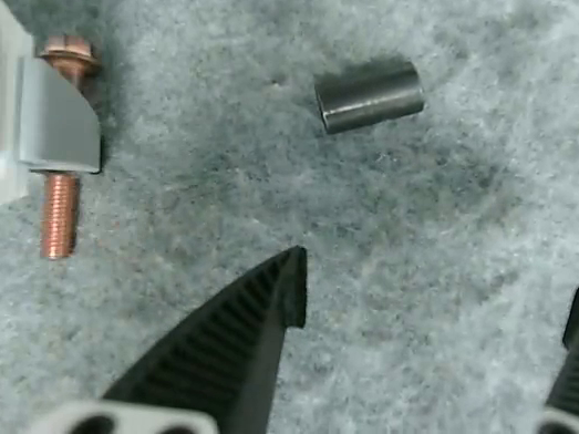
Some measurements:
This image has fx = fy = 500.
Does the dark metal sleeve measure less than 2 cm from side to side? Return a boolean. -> False
